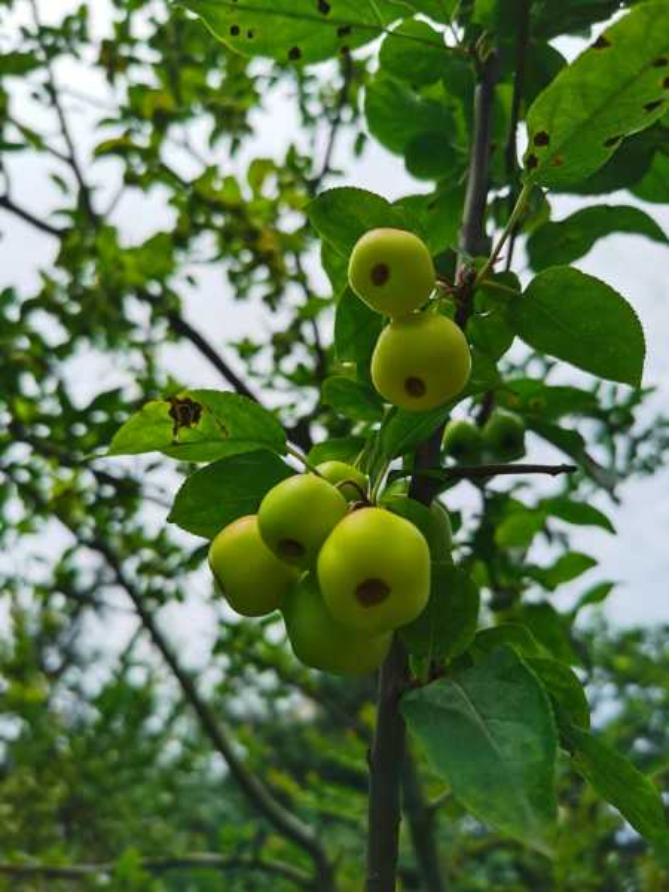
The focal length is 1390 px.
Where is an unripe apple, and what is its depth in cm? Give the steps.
Position in the image: (375, 571)
Edges: (373, 509), (373, 634)
Size in the image = 634 − 509 = 125 px
Actual size ≈ 2.8 cm
Depth = focal length × actual size ÷ size in the image = 1390 × 2.8 ÷ 125 = 31.1 cm
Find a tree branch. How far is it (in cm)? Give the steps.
Position in the image: (220, 730)
Edges: (78, 537), (330, 888)
Size in the image = √((330 − 78)² + (888 − 537)²) = 432 px
Actual size ≈ 27.6 cm
Depth = focal length × actual size ÷ size in the image = 1390 × 27.6 ÷ 432 = 88.8 cm
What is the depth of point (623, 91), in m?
0.34
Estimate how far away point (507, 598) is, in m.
0.59
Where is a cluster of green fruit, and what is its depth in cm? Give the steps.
Position in the image: (326, 568)
Edges: (241, 518), (411, 620)
Size in the image = √((411 − 241)² + (620 − 518)²) = 198 px
Actual size ≈ 4.7 cm
Depth = focal length × actual size ÷ size in the image = 1390 × 4.7 ÷ 198 = 33.0 cm
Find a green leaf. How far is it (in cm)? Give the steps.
Position in the image: (492, 744)
Edges: (457, 672), (547, 852)
Size in the image = √((547 − 457)² + (852 − 672)²) = 201 px
Actual size ≈ 4.3 cm
Depth = focal length × actual size ÷ size in the image = 1390 × 4.3 ÷ 201 = 29.7 cm
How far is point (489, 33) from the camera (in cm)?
44.7
